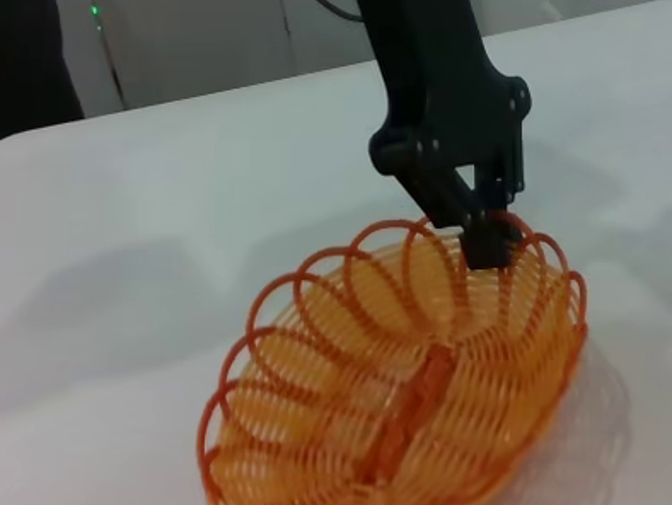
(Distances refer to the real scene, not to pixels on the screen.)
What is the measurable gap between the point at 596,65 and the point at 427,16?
38.4 centimetres

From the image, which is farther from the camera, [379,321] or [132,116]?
[132,116]

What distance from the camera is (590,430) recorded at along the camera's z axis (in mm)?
441

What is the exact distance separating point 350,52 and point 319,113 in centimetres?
126.0

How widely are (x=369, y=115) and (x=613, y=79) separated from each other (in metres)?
0.178

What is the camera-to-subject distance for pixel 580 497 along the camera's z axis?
41.1cm

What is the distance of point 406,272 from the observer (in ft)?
1.574

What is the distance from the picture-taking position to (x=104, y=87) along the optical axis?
1.905 meters

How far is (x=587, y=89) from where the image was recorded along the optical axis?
2.363 ft

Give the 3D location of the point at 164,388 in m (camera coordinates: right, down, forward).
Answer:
(-0.082, 0.065, 0.505)

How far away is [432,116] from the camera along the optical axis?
1.360 feet

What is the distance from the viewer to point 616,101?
70.0cm

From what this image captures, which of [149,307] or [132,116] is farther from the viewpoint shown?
[132,116]

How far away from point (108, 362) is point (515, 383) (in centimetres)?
21.2

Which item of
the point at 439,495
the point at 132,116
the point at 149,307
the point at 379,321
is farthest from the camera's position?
the point at 132,116

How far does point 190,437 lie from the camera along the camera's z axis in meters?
0.473

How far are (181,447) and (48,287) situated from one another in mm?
171

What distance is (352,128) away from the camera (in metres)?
0.712

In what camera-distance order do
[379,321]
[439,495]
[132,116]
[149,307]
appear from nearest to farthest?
[439,495]
[379,321]
[149,307]
[132,116]

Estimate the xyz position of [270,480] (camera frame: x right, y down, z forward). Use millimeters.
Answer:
(-26, 90, 415)

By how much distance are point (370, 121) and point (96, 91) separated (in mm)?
1288

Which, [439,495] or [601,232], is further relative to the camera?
[601,232]

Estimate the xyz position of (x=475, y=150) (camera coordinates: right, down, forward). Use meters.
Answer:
(0.058, -0.042, 0.426)
